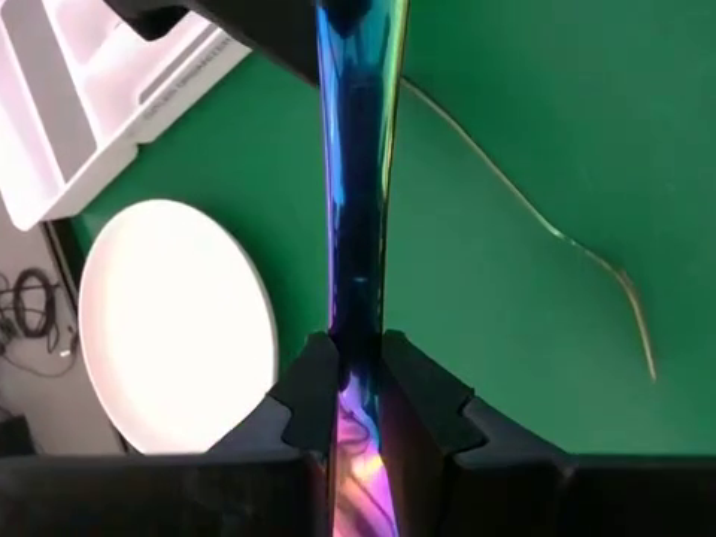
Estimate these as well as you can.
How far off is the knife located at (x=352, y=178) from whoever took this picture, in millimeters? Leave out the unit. 92
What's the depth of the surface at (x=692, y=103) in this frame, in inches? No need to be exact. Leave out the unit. 8
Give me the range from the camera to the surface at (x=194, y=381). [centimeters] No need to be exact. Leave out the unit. 35
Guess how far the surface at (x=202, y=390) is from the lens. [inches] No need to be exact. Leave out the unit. 14
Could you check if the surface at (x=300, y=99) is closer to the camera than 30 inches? yep
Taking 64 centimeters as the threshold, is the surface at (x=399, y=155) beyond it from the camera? nope
